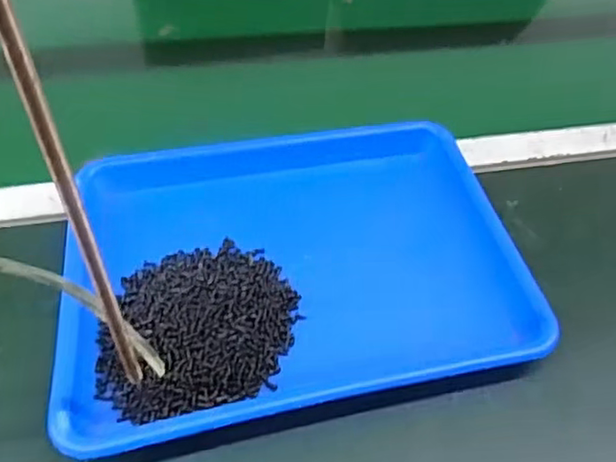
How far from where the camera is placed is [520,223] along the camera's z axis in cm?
54.4

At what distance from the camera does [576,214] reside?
544 millimetres

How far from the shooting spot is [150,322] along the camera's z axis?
0.433 metres

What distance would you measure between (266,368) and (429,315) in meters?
0.147

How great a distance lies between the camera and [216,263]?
0.477m

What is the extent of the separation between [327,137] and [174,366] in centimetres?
25.8

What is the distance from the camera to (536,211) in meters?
0.548

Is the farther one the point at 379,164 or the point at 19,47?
the point at 379,164

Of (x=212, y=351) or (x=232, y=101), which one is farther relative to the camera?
(x=232, y=101)

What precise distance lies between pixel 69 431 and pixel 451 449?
0.235 m

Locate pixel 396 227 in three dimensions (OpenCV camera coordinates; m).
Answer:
(0.080, -0.005, 0.540)

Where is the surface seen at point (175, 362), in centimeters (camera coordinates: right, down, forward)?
(-8.6, 8.4, 41.8)

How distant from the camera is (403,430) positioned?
1.362 ft

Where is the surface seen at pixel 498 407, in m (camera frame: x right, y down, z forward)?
(0.129, 0.117, 0.416)

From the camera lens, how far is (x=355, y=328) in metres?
0.512

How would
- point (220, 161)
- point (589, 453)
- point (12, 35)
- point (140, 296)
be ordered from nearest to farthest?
point (12, 35) → point (589, 453) → point (140, 296) → point (220, 161)

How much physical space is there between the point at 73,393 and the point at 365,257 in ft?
0.834

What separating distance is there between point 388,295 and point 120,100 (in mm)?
749

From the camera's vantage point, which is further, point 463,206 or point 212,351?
point 463,206

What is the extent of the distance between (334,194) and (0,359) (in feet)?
0.955

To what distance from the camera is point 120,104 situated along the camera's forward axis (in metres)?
1.088

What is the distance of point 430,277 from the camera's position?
51.2 centimetres

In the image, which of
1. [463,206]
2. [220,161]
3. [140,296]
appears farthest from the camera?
[220,161]
